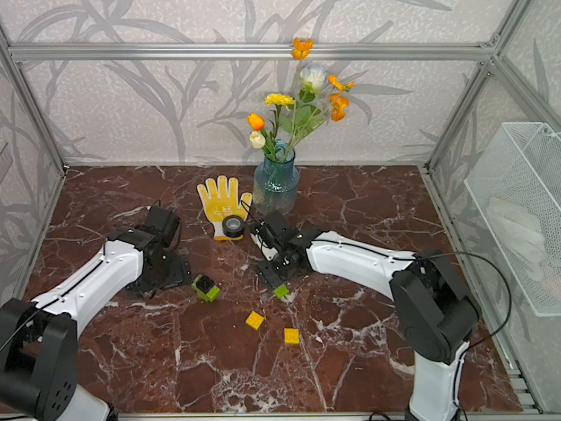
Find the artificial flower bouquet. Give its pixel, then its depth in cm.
(292, 121), 96.8 cm
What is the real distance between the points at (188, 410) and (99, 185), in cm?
69.2
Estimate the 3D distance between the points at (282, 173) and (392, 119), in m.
0.40
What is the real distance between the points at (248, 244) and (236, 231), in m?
0.05
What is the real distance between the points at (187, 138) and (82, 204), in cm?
36.7
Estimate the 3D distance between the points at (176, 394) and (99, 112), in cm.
77.4
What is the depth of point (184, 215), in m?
1.11
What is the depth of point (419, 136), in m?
1.20
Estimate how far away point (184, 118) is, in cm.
114.7
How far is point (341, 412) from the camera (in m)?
0.79
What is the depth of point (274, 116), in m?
0.98
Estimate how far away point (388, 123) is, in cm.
116.8
